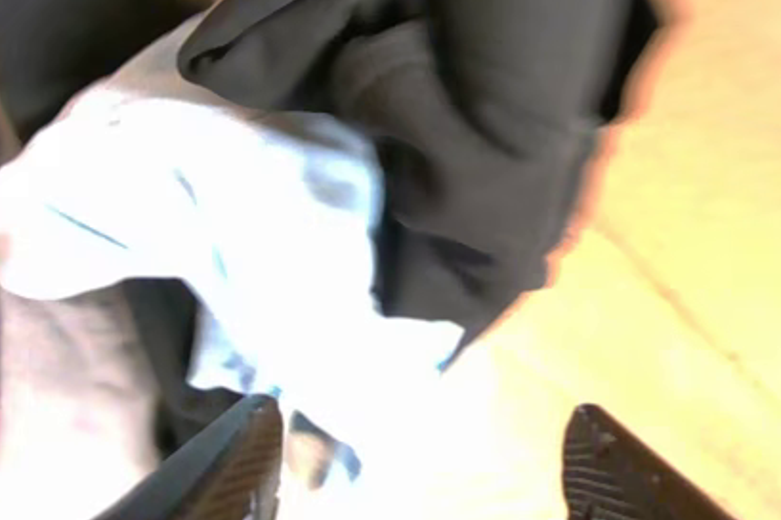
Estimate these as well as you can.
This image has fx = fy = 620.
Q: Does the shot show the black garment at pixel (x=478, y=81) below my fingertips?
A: No.
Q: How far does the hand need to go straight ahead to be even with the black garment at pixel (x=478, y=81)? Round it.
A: In the pointing direction, the distance still to close between the jaws and the black garment at pixel (x=478, y=81) is 7 cm.
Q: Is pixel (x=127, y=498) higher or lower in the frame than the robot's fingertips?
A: Pixel (x=127, y=498) is lower in the frame.
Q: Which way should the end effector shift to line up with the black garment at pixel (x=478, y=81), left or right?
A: From the hand's current position, the black garment at pixel (x=478, y=81) is to the right.
